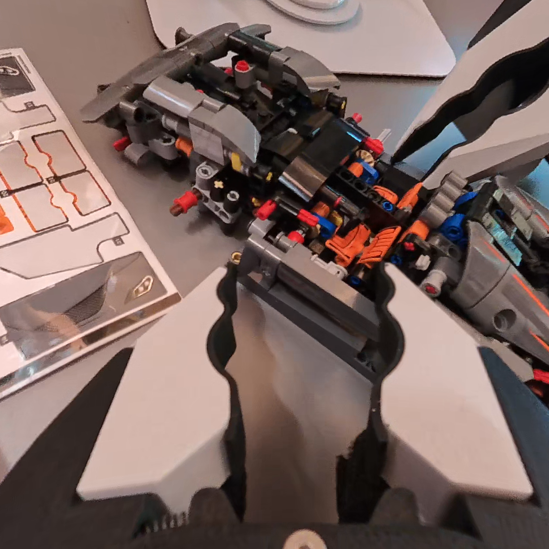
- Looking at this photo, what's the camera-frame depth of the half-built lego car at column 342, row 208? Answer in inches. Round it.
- About 6 inches.
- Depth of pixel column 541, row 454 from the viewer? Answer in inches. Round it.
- About 2 inches.
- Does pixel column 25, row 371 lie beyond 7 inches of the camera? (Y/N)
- N.
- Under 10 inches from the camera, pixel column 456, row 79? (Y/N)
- Y.
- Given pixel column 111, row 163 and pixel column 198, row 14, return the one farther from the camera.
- Pixel column 198, row 14.
